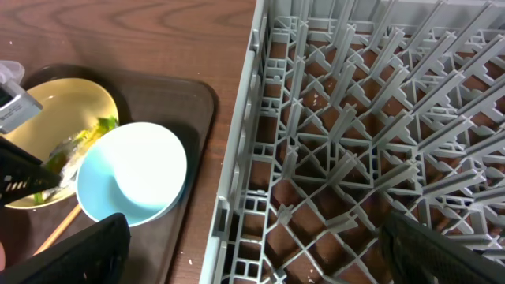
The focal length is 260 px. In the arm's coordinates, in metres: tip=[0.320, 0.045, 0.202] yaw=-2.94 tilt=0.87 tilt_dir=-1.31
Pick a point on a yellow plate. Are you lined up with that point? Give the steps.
Yellow plate: at (76, 102)
Where the gripper would land, going straight down: (262, 252)
Gap right in the image ~ -0.270 m
Gap up in the image ~ 0.199 m
Image right, in the arm's axes = (cos(yaw), sin(yaw)) = (cos(-2.94), sin(-2.94)) = (-0.980, -0.200)
Image up, in the arm's axes = (-sin(yaw), cos(yaw)) = (0.200, -0.980)
Move = gap right * image right + gap up * image up = -0.270 * (-0.980, -0.200) + 0.199 * (0.200, -0.980) = (0.304, -0.141) m
Target = tip + move = (0.320, 0.045) + (0.304, -0.141) = (0.624, -0.096) m
Distance to move = sqrt(0.304**2 + (-0.141)**2) = 0.335 m
Lined up (within 0.02 m)? 0.335 >= 0.02, so no
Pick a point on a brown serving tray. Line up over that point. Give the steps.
Brown serving tray: at (169, 102)
Where the gripper would land, going straight down: (262, 252)
Gap right in the image ~ -0.133 m
Gap up in the image ~ 0.199 m
Image right, in the arm's axes = (cos(yaw), sin(yaw)) = (cos(-2.94), sin(-2.94)) = (-0.980, -0.200)
Image up, in the arm's axes = (-sin(yaw), cos(yaw)) = (0.200, -0.980)
Move = gap right * image right + gap up * image up = -0.133 * (-0.980, -0.200) + 0.199 * (0.200, -0.980) = (0.170, -0.168) m
Target = tip + move = (0.320, 0.045) + (0.170, -0.168) = (0.490, -0.123) m
Distance to move = sqrt(0.170**2 + (-0.168)**2) = 0.239 m
Lined up before moving (within 0.02 m)? 0.239 >= 0.02, so no
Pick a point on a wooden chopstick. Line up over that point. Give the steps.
Wooden chopstick: at (64, 225)
Where the gripper would land, going straight down: (262, 252)
Gap right in the image ~ -0.238 m
Gap up in the image ~ 0.028 m
Image right, in the arm's axes = (cos(yaw), sin(yaw)) = (cos(-2.94), sin(-2.94)) = (-0.980, -0.200)
Image up, in the arm's axes = (-sin(yaw), cos(yaw)) = (0.200, -0.980)
Move = gap right * image right + gap up * image up = -0.238 * (-0.980, -0.200) + 0.028 * (0.200, -0.980) = (0.239, 0.020) m
Target = tip + move = (0.320, 0.045) + (0.239, 0.020) = (0.559, 0.065) m
Distance to move = sqrt(0.239**2 + 0.020**2) = 0.240 m
Lined up before moving (within 0.02 m)? 0.240 >= 0.02, so no
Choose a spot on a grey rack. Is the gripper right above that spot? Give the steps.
Grey rack: at (367, 136)
Where the gripper would land, going straight down: (262, 252)
Gap right in the image ~ 0.130 m
Gap up in the image ~ 0.131 m
Image right, in the arm's axes = (cos(yaw), sin(yaw)) = (cos(-2.94), sin(-2.94)) = (-0.980, -0.200)
Image up, in the arm's axes = (-sin(yaw), cos(yaw)) = (0.200, -0.980)
Move = gap right * image right + gap up * image up = 0.130 * (-0.980, -0.200) + 0.131 * (0.200, -0.980) = (-0.101, -0.154) m
Target = tip + move = (0.320, 0.045) + (-0.101, -0.154) = (0.219, -0.109) m
Distance to move = sqrt((-0.101)**2 + (-0.154)**2) = 0.184 m
Lined up (within 0.02 m)? 0.184 >= 0.02, so no
